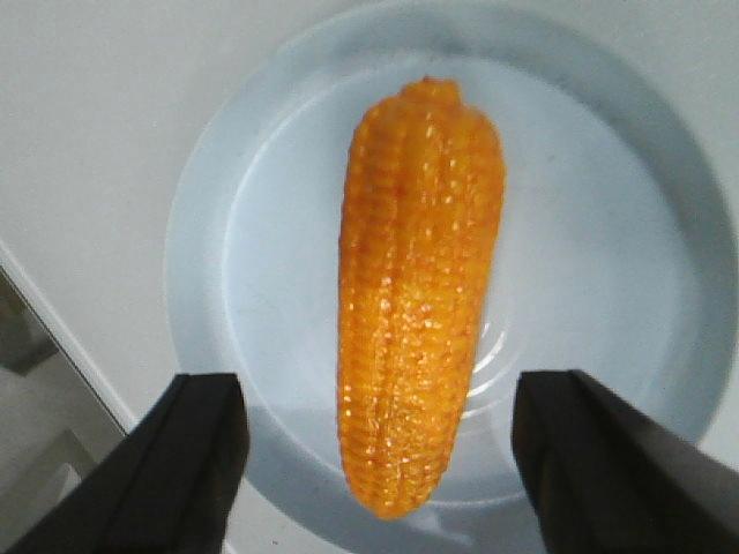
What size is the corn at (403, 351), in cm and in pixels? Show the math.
True size ≈ 13.5 cm
Edges: (383, 517), (437, 80)
Size in pixels = √((437 − 383)² + (517 − 80)²) = 440 px
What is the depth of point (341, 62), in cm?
18.9
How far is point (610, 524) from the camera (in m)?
0.073
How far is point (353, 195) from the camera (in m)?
0.159
